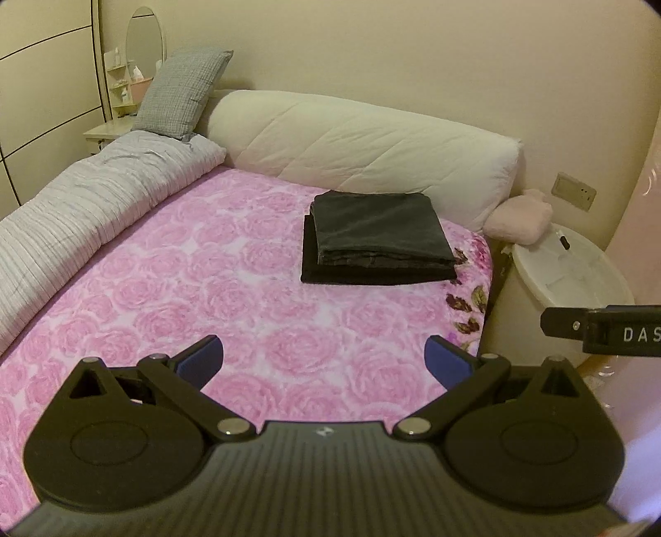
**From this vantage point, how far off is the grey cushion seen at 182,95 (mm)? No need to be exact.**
949 millimeters.

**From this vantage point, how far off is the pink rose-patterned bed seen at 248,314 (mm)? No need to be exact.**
601 millimeters.

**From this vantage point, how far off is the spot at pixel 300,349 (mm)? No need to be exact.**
542 millimeters.

